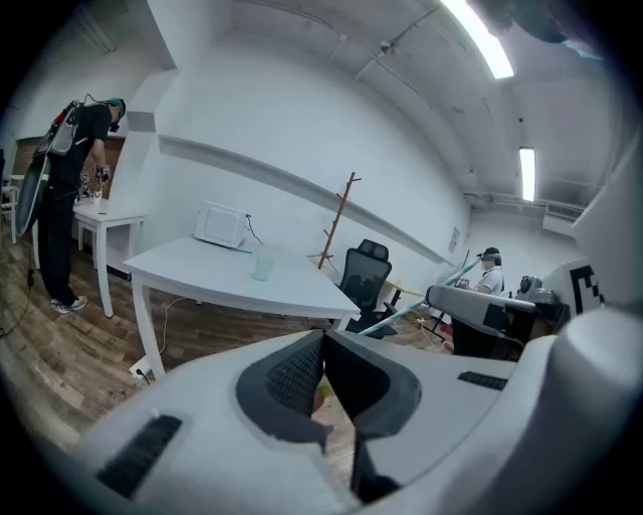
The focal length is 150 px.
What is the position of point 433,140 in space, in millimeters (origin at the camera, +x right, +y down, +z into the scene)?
(1817, -1883, 1747)

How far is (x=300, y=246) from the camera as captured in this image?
1644mm

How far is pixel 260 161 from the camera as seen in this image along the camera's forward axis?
3.849 ft

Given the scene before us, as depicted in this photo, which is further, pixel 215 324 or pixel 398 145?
pixel 398 145

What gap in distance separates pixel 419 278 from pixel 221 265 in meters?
3.135

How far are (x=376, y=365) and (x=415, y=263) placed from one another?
9.588 feet

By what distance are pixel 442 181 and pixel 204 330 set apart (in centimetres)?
395.0

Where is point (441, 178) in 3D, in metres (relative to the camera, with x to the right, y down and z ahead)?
(2.174, -1.412, 2.128)

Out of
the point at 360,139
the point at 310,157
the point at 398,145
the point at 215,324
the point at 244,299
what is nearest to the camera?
the point at 244,299

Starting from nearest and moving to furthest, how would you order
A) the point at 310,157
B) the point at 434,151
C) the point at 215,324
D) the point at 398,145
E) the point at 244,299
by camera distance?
the point at 244,299
the point at 215,324
the point at 310,157
the point at 398,145
the point at 434,151

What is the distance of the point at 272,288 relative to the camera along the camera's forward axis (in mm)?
615

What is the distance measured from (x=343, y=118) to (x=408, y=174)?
1.169 m

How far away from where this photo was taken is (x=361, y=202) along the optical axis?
5.399 feet

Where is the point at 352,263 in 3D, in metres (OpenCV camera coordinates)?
(0.329, 0.067, 1.576)

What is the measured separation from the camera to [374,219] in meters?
1.904

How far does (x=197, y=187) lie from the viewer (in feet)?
3.689

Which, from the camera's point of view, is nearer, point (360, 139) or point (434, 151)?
point (360, 139)

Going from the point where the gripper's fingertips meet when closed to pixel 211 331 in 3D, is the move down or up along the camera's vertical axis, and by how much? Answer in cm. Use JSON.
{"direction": "down", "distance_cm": 59.3}

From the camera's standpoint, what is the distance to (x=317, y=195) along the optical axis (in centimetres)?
158.1

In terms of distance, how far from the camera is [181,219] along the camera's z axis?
113.0 cm

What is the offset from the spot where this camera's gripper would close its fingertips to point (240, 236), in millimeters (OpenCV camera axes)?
(-518, -180, 784)

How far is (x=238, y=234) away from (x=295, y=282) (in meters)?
0.484

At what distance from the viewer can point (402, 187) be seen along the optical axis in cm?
182.6

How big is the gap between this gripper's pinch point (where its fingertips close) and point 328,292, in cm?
69.7

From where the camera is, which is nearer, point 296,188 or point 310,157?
point 310,157

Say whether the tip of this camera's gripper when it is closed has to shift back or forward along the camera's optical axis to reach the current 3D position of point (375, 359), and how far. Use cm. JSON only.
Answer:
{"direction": "back", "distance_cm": 4.2}

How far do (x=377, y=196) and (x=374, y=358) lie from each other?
76.12 inches
